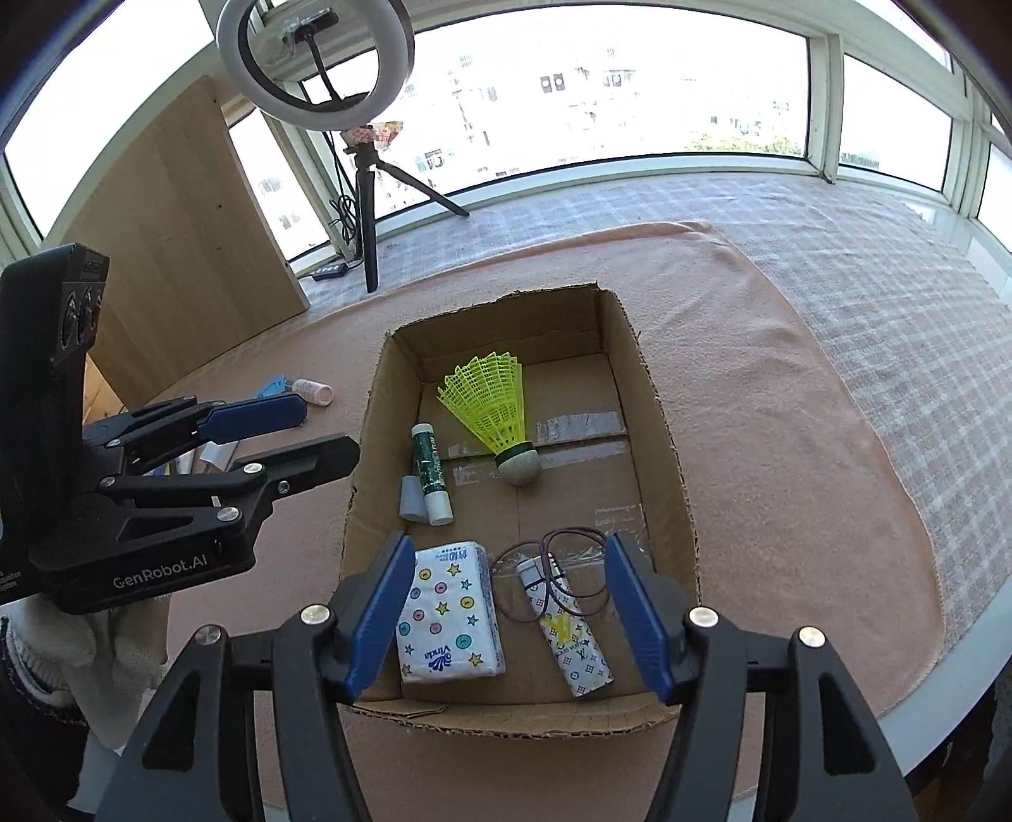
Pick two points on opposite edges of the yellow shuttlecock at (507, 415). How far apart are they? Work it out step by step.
Real size ≈ 7.2 cm
Edges: (466, 365), (537, 452)
Size in the image = √((537 - 466)² + (452 - 365)²) = 112 px
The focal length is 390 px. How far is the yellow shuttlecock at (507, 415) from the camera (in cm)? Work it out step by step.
Depth = focal length · real size / size in the image = 390 · 7.2 / 112 = 25.1 cm
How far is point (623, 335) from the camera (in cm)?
23.9
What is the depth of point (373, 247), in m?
0.43
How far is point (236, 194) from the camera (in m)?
0.34
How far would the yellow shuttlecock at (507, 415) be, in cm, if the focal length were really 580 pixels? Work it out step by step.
Depth = focal length · real size / size in the image = 580 · 7.2 / 112 = 37.3 cm
